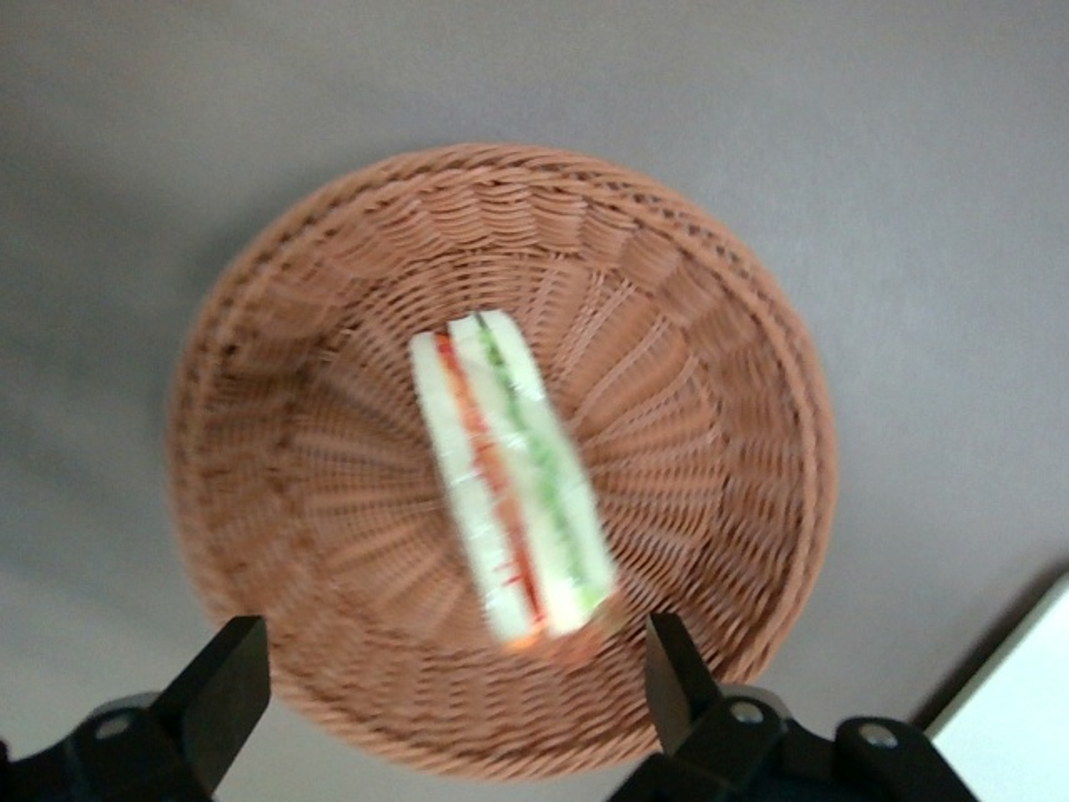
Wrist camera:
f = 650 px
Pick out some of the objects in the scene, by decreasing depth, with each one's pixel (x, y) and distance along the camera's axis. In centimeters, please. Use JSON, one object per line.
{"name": "brown wicker basket", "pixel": [306, 497], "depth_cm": 32.4}
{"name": "wrapped sandwich", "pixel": [521, 500], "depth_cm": 22.9}

